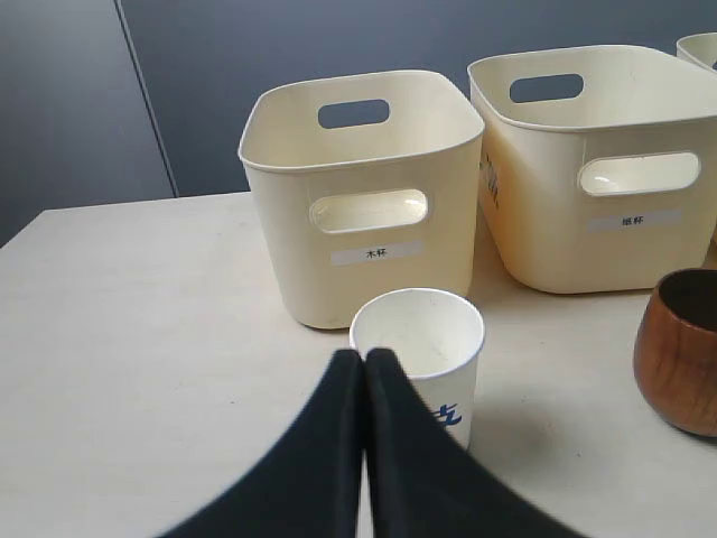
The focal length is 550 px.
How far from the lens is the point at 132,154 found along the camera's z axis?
3.436ft

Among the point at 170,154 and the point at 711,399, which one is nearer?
the point at 711,399

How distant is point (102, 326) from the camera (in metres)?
0.505

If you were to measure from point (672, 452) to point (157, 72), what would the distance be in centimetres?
95.7

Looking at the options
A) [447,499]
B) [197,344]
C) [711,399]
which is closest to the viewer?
[447,499]

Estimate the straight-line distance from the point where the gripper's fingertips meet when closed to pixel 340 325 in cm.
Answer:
34.3

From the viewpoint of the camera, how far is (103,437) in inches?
15.27

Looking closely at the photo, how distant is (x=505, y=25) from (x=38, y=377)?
33.63 inches

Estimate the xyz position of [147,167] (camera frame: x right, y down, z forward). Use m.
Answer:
(-0.402, -0.147, 1.066)

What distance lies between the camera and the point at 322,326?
462 millimetres

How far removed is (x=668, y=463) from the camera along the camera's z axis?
324 millimetres

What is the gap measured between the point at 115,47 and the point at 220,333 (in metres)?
0.708

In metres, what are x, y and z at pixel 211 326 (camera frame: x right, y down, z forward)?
(-0.129, 0.073, 0.490)

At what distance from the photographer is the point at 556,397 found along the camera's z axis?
1.239 feet

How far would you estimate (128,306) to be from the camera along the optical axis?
0.531 m

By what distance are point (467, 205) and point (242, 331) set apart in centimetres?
21.9

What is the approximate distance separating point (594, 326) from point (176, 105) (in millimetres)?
842

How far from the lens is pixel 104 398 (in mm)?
422

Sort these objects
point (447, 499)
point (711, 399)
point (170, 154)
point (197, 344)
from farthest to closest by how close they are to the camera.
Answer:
point (170, 154)
point (197, 344)
point (711, 399)
point (447, 499)

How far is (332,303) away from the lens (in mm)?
447

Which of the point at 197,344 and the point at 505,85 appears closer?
the point at 197,344

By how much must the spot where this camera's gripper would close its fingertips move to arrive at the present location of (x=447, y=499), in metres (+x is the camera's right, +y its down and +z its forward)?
(0.009, -0.002, -0.055)

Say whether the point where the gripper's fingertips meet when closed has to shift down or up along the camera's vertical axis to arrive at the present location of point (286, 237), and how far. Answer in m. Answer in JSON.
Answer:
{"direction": "up", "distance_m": 0.037}

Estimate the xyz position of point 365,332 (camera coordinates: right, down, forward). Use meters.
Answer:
(0.006, 0.055, 0.344)

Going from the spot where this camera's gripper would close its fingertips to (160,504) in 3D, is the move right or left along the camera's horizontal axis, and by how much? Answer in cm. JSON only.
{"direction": "left", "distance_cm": 12.0}

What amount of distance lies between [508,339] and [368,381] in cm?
35.9

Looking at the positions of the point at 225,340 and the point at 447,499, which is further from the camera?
the point at 225,340
